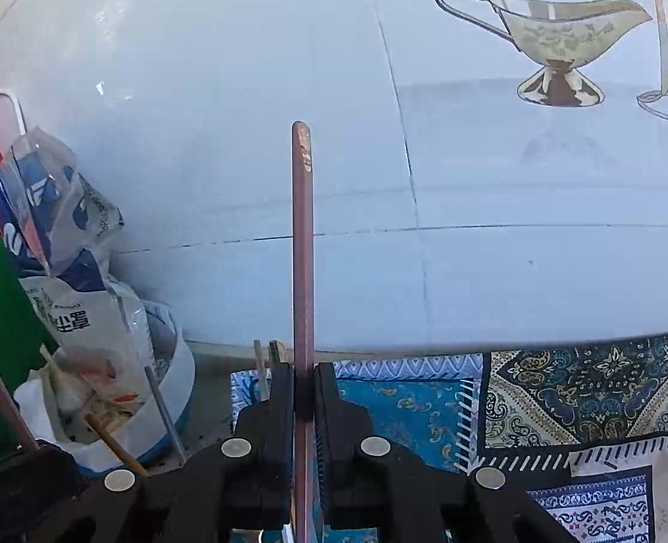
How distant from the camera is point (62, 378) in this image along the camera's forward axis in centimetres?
30.3

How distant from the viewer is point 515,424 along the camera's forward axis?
281 mm

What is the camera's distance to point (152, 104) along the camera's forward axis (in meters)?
0.226

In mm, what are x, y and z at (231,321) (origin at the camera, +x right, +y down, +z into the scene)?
(-101, 49, 354)

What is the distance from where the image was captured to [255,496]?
65 mm

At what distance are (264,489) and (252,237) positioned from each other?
0.233 metres

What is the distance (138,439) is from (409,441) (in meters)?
0.232

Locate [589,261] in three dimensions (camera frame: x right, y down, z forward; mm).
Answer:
(185, -9, 219)

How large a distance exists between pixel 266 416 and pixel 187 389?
26.3 centimetres

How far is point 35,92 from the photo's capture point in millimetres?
230

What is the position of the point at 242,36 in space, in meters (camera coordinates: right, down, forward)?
(-0.051, -0.142, 0.186)

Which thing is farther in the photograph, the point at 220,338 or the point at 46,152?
the point at 220,338

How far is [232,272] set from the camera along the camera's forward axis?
31.1 centimetres

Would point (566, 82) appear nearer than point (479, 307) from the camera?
Yes

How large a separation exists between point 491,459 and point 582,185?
0.727 feet

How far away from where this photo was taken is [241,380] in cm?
33.1

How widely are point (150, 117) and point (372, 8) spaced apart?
0.174m

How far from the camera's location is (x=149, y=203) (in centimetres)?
28.4

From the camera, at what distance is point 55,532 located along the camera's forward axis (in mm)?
40

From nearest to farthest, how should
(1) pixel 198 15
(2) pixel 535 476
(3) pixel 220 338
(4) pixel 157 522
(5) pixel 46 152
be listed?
(4) pixel 157 522 → (1) pixel 198 15 → (5) pixel 46 152 → (2) pixel 535 476 → (3) pixel 220 338

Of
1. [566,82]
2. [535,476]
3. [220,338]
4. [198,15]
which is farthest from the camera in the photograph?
[220,338]

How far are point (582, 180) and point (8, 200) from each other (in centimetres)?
37.4
